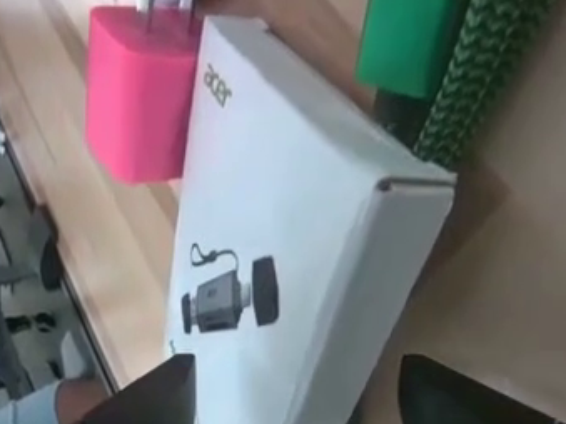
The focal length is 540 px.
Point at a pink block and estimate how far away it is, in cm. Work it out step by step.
Location: (142, 60)
Opposite edges: (134, 183), (145, 24)
Span in pixels = √((145 - 134)² + (183 - 24)²) = 159 px
Actual span ≈ 4.2 cm
Distance = focal length × actual span / span in pixels = 540 × 4.2 / 159 = 14.3 cm
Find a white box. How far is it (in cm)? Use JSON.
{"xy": [314, 207], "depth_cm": 8.9}
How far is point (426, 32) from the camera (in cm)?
8.2
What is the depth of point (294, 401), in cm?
10.5
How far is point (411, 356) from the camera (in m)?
0.10
